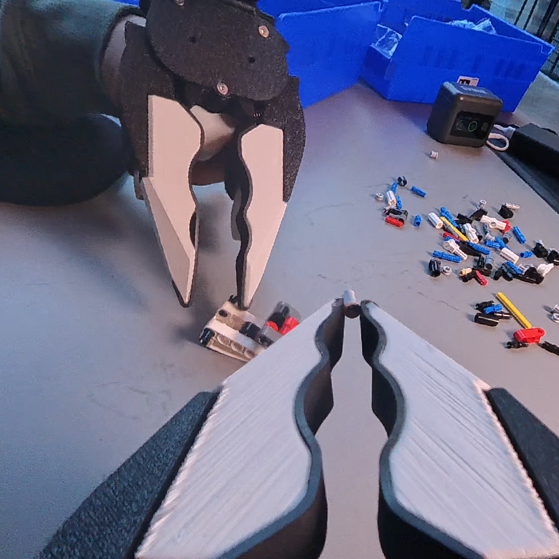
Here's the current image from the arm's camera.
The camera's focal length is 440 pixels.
Operator: depth of point <126, 431>
In m, please. Round it. Format: JSON
Robot: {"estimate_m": 0.21}
Operator: depth of point <115, 193>
In m, please. Round it. Format: JSON
Robot: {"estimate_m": 0.36}
Operator: depth of point <64, 433>
In m, please. Round it. Format: JSON
Robot: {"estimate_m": 0.20}
Operator: depth of point <548, 324>
In m, please. Round it. Format: JSON
Robot: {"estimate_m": 0.31}
